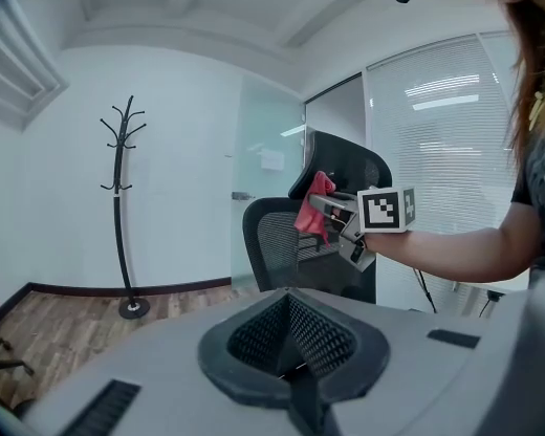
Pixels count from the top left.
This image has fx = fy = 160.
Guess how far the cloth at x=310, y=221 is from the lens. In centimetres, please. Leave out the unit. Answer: 33.9
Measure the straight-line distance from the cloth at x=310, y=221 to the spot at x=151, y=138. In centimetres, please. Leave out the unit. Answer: 161.0
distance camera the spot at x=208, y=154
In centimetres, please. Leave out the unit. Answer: 143.6
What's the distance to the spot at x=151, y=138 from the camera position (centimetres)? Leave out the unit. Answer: 115.8
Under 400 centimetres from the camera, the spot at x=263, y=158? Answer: Yep
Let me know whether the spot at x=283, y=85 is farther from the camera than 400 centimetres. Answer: Nope
